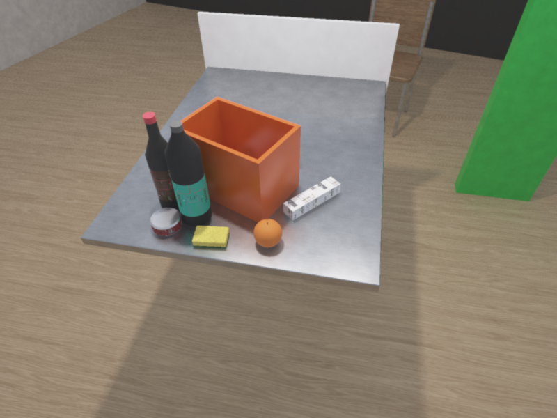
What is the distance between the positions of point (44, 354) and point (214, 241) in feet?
4.138

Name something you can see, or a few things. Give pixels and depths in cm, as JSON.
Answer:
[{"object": "can", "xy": [166, 221], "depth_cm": 108.5}, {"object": "bottle", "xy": [159, 163], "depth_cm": 103.9}, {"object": "box", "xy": [311, 198], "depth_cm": 114.1}]

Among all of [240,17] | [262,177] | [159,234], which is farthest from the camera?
[240,17]

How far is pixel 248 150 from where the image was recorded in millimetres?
1255

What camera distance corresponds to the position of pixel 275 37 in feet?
5.521

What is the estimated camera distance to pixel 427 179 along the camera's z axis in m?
2.563

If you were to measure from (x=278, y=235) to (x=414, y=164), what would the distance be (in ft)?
6.317

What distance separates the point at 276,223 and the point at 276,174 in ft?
0.457

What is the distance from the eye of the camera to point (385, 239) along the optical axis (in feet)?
7.233

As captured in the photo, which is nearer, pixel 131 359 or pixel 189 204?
pixel 189 204

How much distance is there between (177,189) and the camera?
1.031 meters

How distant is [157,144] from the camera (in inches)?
40.13

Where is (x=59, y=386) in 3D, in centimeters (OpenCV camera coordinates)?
(-92.3, 75.0, 165.2)

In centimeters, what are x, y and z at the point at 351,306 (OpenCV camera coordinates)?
(35.4, 47.2, 190.6)

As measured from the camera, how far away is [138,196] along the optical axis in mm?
1211

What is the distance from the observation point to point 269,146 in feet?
3.891

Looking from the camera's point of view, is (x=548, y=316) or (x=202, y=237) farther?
(x=548, y=316)

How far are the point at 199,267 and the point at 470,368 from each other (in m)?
1.357
